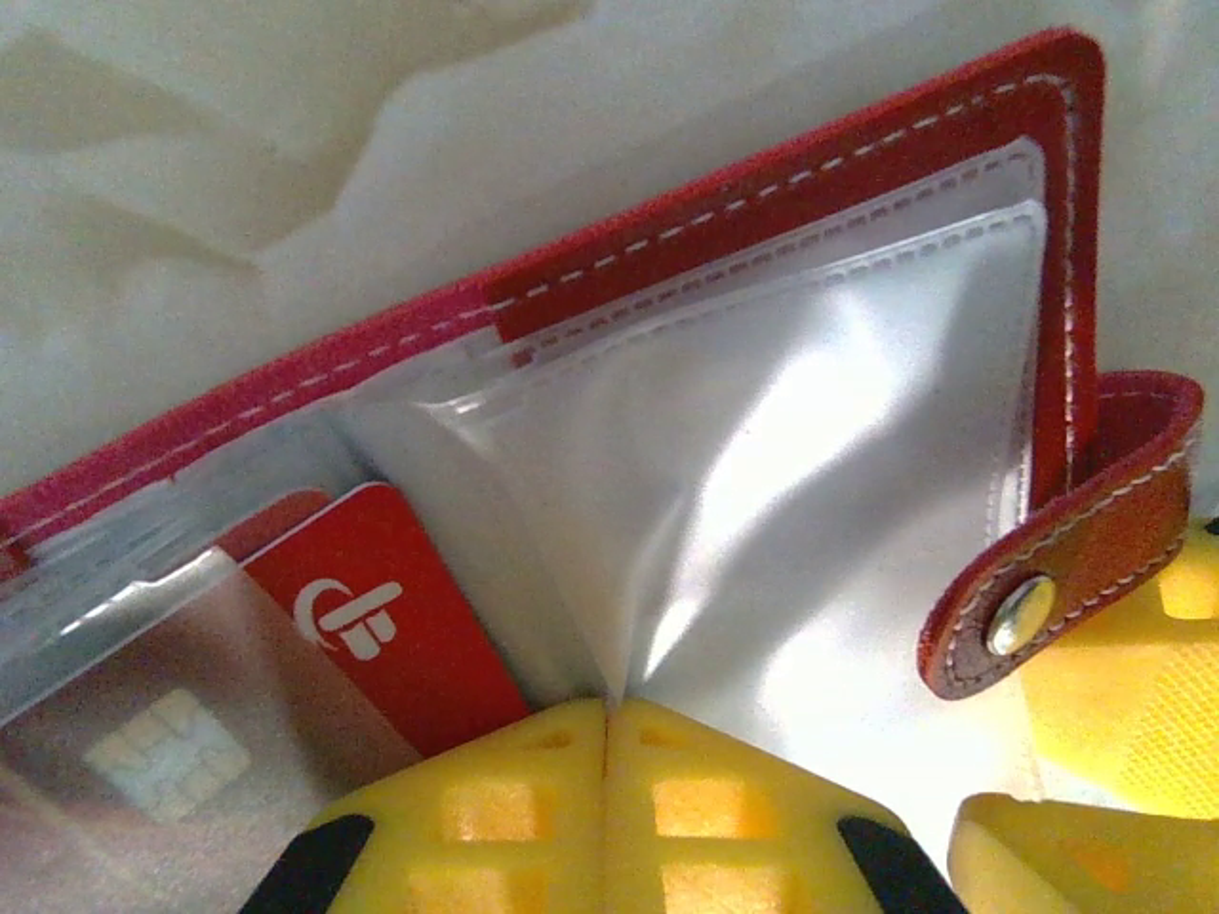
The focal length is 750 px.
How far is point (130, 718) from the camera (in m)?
0.068
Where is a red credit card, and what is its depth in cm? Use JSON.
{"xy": [362, 579], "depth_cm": 7.1}
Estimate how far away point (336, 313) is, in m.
0.065
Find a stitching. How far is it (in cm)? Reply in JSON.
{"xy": [1052, 80], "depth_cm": 7.0}
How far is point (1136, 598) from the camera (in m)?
0.094
